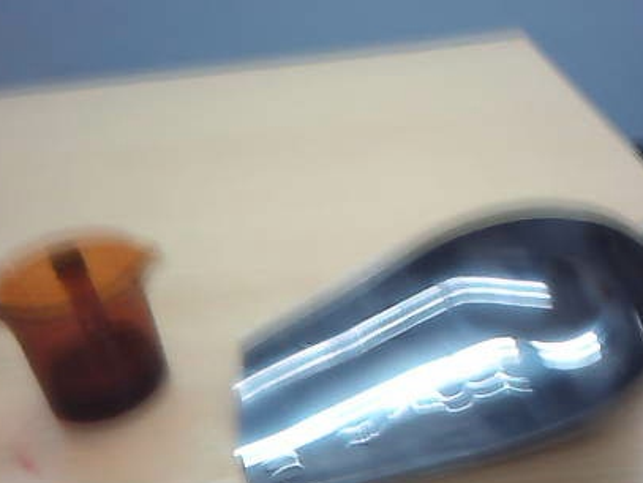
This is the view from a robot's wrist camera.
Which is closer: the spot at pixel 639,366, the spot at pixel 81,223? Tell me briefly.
Should be the spot at pixel 639,366.
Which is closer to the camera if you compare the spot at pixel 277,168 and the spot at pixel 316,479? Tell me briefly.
Looks like the spot at pixel 316,479.
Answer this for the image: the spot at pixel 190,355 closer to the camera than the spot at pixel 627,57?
yes
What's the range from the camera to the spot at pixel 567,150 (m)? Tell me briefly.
Estimated at 0.464 m.
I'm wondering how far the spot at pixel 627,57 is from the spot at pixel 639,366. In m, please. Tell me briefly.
They're about 1.720 m apart.
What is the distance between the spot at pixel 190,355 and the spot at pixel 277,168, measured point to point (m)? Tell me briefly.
roughly 0.188 m
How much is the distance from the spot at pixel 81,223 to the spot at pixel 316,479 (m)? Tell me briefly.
Just about 0.259 m.
